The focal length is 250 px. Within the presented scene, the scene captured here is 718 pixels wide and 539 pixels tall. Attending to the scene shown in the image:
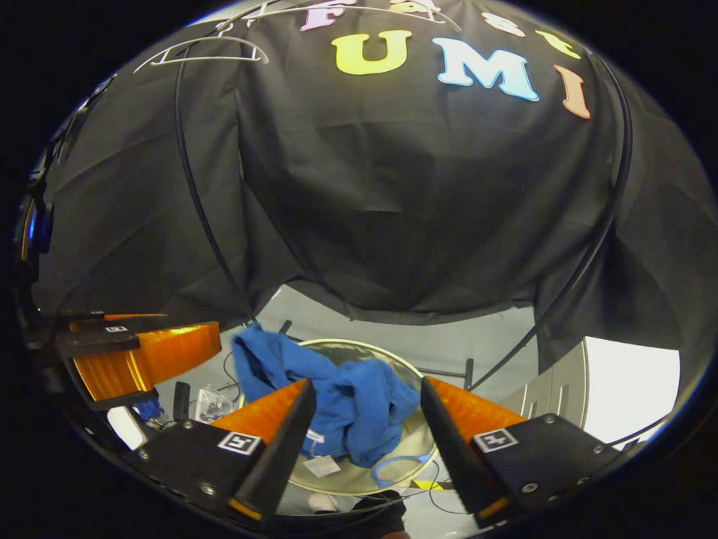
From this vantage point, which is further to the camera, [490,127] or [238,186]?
[238,186]

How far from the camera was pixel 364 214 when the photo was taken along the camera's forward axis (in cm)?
83.0

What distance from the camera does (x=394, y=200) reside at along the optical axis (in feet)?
2.552

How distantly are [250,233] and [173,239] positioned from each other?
1.240ft

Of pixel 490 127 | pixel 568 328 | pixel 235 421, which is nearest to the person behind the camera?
pixel 235 421

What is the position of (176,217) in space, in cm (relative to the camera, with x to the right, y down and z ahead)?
(-67.1, -22.1, 67.4)

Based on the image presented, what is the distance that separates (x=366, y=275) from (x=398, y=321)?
35.0cm

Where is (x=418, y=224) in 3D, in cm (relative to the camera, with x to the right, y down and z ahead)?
(21.3, -18.5, 82.9)

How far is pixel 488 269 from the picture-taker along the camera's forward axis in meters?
0.975

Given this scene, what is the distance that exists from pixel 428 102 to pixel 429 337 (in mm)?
1151

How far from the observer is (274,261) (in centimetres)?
114.6

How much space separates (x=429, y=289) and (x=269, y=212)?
0.836 m

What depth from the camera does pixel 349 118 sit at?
64.1cm

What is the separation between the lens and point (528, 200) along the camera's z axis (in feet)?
2.303

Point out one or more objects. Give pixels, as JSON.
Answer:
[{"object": "white panel", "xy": [628, 390]}, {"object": "hamper", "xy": [366, 346]}]

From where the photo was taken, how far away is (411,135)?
24.62 inches

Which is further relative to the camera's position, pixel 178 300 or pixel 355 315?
pixel 355 315

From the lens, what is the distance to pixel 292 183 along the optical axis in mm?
820
